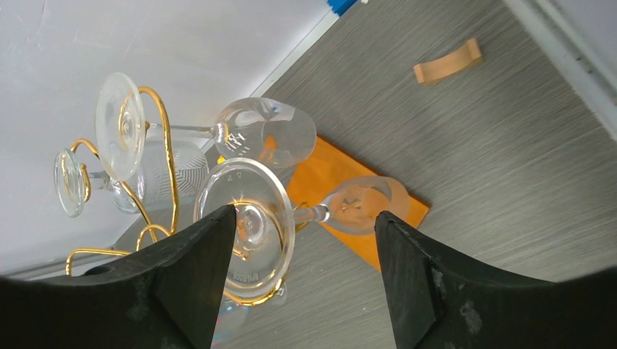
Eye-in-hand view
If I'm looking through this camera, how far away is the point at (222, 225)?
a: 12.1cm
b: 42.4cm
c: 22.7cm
a
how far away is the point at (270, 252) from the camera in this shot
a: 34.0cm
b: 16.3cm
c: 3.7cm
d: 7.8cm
b
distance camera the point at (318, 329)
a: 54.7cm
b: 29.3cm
a
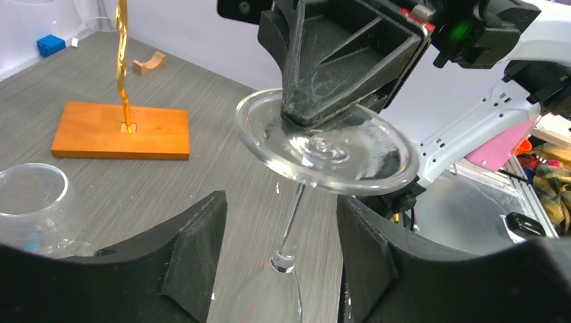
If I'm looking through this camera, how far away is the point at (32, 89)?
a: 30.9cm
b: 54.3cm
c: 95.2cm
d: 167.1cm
b
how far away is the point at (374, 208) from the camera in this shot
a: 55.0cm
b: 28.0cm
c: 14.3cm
a
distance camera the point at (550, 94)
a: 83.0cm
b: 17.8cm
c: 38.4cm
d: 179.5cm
c
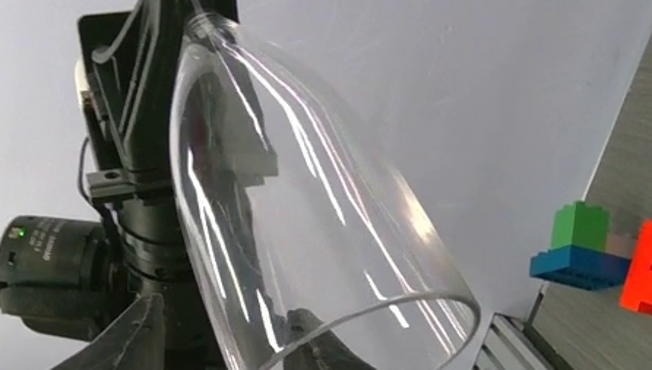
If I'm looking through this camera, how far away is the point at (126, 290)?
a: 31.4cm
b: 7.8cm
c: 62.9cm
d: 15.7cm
a
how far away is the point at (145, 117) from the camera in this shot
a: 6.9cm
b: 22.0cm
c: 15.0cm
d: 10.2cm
b
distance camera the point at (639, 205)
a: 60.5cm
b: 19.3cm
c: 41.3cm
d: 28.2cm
a
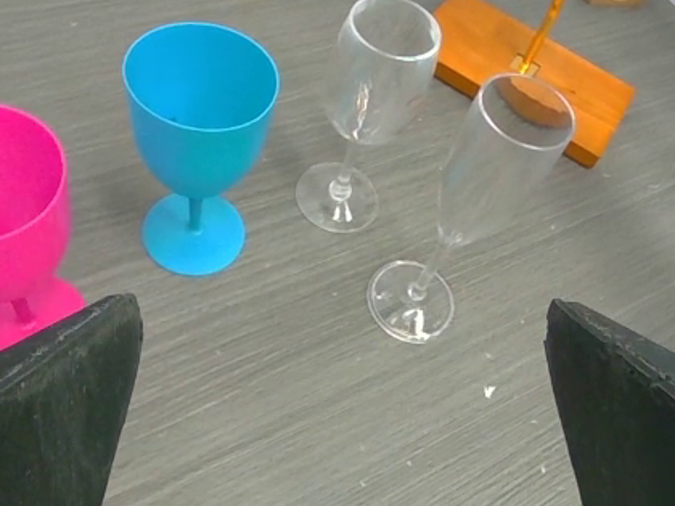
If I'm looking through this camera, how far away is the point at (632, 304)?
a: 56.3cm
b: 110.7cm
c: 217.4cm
a
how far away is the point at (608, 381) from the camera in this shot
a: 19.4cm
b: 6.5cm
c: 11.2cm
c
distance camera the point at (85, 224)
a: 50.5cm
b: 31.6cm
a
